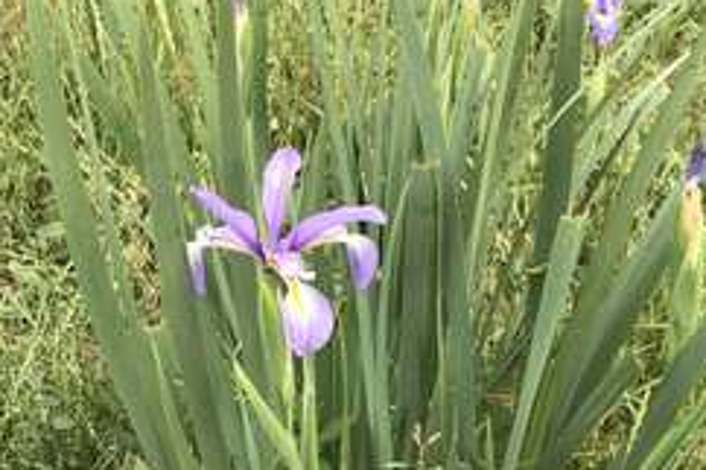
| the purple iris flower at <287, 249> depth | 1.23 m |
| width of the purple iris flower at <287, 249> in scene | 0.12 m |
